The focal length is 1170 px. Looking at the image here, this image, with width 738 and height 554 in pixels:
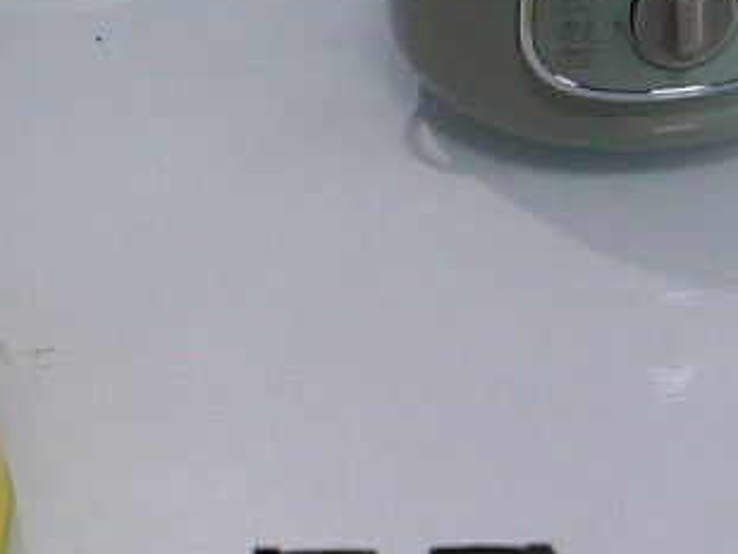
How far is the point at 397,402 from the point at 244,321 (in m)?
0.084

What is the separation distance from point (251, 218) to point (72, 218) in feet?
0.289

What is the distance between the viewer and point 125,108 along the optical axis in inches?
24.77

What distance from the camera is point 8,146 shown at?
616mm

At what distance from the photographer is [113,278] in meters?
0.520

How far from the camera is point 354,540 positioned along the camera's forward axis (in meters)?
0.391

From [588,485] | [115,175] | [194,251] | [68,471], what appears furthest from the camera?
[115,175]

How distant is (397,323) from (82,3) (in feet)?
1.201

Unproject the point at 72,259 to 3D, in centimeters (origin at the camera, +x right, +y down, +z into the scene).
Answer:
(-13.3, -0.8, 53.5)

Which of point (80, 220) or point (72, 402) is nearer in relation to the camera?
point (72, 402)

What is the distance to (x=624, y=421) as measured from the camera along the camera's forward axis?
413 millimetres

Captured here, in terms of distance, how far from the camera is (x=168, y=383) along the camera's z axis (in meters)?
0.464

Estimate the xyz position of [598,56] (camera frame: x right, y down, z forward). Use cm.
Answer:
(9.1, -8.7, 46.8)

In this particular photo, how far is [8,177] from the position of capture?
0.594 metres

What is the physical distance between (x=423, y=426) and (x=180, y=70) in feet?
1.007

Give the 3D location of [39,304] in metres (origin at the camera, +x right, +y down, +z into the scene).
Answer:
(-0.143, 0.012, 0.514)

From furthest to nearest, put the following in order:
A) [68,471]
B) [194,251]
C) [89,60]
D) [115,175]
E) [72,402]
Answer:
[89,60], [115,175], [194,251], [72,402], [68,471]

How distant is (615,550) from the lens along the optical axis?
0.372 meters

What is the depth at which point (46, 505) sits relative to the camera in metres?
0.423

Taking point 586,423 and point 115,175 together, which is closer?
point 586,423

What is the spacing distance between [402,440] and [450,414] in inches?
0.81

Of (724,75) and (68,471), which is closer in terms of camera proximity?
(68,471)
